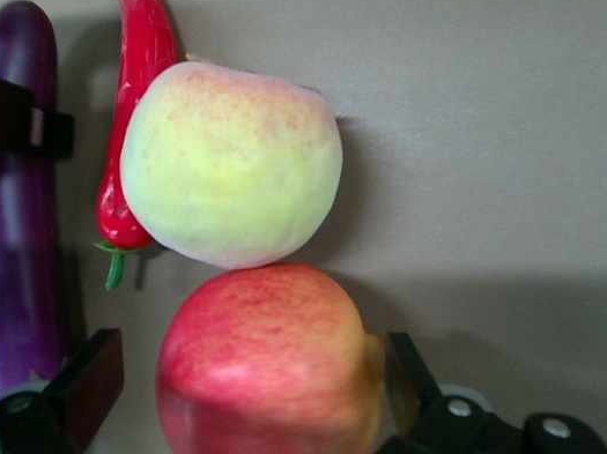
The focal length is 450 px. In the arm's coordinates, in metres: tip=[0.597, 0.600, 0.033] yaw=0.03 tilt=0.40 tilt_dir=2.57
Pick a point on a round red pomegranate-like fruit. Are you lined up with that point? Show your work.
Round red pomegranate-like fruit: pixel (267, 363)
Spot straight below the gripper: (257, 341)
Offset right in the image: about 0.015 m
Offset up in the image: about 0.002 m
Image right, in the arm's axes = (cos(yaw), sin(yaw)) = (cos(0.03), sin(0.03)) = (1.000, 0.030)
Image up, in the arm's axes = (-sin(yaw), cos(yaw)) = (-0.030, 1.000)
Move = offset right * image right + offset up * image up = 0.015 * (1.000, 0.030) + 0.002 * (-0.030, 1.000) = (0.015, 0.002) m
New position = tip + move = (0.597, 0.600) + (0.015, 0.002) = (0.612, 0.602) m
Distance to move = sqrt(0.015^2 + 0.002^2) = 0.015 m
Lined up (within 0.02 m)? 0.015 < 0.02, so yes
